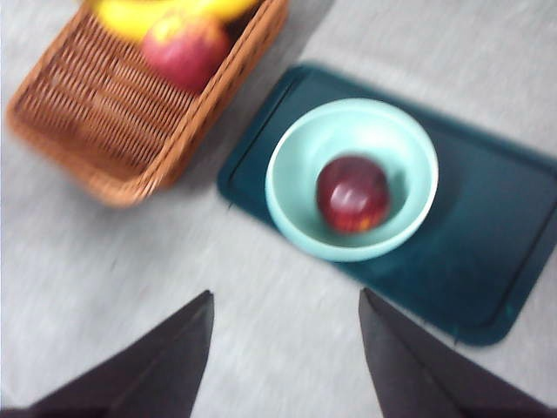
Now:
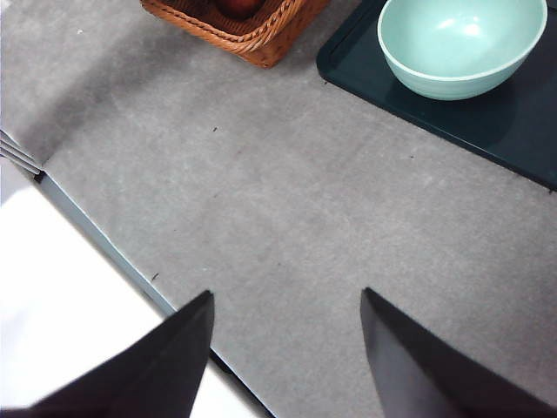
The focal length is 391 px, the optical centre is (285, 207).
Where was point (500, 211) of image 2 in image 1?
hidden
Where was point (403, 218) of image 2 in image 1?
[316, 373]
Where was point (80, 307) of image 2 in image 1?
out of view
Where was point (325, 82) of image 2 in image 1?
[229, 205]
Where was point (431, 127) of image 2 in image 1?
[337, 267]
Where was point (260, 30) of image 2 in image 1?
[146, 175]
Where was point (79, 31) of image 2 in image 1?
out of view
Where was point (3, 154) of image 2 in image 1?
out of view
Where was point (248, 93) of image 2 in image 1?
[147, 218]
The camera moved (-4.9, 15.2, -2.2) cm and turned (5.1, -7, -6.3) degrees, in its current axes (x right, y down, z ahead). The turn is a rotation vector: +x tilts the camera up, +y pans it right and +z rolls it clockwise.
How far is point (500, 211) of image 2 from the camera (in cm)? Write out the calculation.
In image 1: hidden, so can't triangulate
Depth ~ 29.5 cm
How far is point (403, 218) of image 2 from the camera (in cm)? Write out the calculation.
In image 1: (316, 373)
Lens distortion: small
Corrected for the turn = (316, 373) rotated by (-5.1, 7, 6.3) degrees = (346, 424)
Parallax in y = 424 - 218 = 206 px
Pixels from centre = 424 - 207 = 217 px
Depth = (focal length * move down - pixels from centre * move ahead) / parallax = (391 * 15.2 - 217 * (-2.2)) / 206 = (5943.2 - (-477.4)) / 206 = 6420.6 / 206 = 31.2 cm
